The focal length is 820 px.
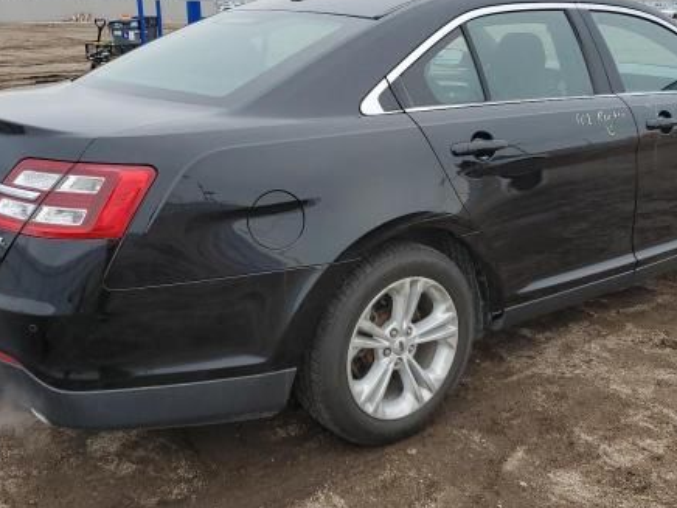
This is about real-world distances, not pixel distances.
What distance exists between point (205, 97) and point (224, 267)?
2.30 feet

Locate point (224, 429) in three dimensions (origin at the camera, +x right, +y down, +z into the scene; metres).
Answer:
(-0.44, 0.67, 3.20)

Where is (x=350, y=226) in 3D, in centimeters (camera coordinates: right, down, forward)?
(4, -9, 266)

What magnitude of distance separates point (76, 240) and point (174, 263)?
0.28 meters

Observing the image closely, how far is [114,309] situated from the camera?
7.83 feet

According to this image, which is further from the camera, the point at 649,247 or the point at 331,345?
the point at 649,247

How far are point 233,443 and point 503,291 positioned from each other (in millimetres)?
1202

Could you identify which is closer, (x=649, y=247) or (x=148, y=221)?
(x=148, y=221)

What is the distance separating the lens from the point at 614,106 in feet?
11.9

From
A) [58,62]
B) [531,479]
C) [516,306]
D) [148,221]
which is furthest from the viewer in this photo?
[58,62]

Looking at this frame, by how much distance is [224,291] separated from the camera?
2.50 metres

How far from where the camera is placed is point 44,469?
2.93 metres

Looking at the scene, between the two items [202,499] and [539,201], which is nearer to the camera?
[202,499]

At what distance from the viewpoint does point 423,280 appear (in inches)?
116

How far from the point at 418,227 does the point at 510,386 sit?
103 centimetres

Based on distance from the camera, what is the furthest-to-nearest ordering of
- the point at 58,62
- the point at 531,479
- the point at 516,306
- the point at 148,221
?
the point at 58,62 > the point at 516,306 > the point at 531,479 > the point at 148,221

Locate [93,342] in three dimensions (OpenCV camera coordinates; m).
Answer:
(-0.70, 0.25, 2.40)

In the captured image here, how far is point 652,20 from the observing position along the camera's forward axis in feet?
13.3

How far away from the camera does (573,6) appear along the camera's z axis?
367cm

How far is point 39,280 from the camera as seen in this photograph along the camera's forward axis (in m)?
2.39

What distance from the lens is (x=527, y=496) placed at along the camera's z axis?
2767 millimetres

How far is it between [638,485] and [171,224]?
1.79 metres

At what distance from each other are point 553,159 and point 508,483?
4.25 ft
